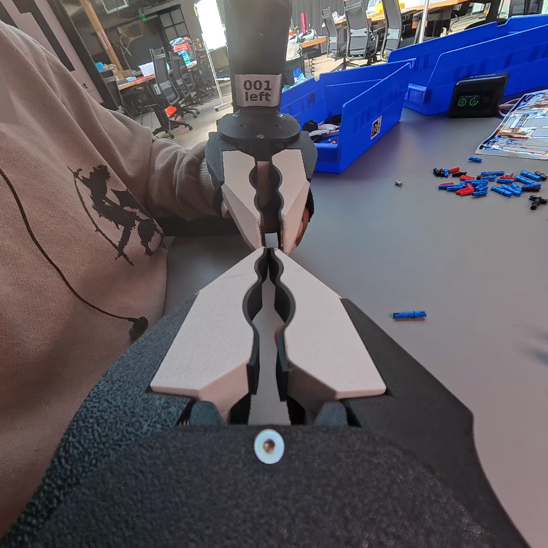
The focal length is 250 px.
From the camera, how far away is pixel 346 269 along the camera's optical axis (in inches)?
10.49

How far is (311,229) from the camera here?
0.33 meters

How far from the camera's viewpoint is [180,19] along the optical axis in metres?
4.91

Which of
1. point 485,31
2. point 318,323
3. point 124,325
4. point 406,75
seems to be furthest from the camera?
point 485,31

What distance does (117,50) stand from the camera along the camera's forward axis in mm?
4770

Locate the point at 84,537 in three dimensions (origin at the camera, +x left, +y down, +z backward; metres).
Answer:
(0.030, 0.041, -0.039)

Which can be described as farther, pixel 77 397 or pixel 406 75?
pixel 406 75

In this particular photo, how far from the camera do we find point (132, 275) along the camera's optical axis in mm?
255

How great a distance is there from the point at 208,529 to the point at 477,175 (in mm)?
448

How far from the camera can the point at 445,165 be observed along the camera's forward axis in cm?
37.6

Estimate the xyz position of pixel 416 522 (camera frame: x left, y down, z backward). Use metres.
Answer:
(-0.023, 0.041, -0.041)

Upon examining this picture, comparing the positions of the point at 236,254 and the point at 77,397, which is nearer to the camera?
the point at 77,397

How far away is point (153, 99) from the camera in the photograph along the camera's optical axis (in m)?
4.10

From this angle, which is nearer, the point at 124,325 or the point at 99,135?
the point at 124,325

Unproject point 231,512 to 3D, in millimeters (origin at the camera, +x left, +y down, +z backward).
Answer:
(7, 40, -41)

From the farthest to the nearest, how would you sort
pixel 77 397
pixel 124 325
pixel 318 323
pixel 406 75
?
1. pixel 406 75
2. pixel 124 325
3. pixel 77 397
4. pixel 318 323

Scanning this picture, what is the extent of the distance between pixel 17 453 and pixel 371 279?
0.28 metres

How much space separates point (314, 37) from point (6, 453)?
10.361 ft

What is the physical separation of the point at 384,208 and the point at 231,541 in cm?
35.0

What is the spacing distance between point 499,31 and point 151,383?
0.98 meters

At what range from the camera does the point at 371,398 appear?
6.3 centimetres

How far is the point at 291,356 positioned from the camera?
0.07m

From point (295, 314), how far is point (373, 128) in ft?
1.61
